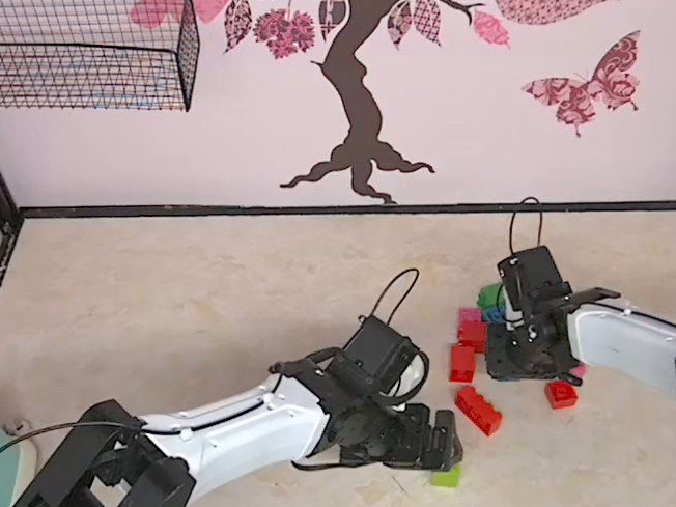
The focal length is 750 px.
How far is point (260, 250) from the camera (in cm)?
118.9
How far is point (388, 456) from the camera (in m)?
0.804
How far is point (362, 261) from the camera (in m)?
1.170
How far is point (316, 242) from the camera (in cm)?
120.3
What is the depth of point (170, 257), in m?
1.195
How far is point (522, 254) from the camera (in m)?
0.837
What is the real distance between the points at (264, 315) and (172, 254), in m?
0.194
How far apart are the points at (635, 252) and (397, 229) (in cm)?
37.5
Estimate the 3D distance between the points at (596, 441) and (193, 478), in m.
0.651
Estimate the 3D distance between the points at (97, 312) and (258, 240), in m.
0.274
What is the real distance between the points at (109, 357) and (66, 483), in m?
0.577
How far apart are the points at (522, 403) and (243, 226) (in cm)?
52.2
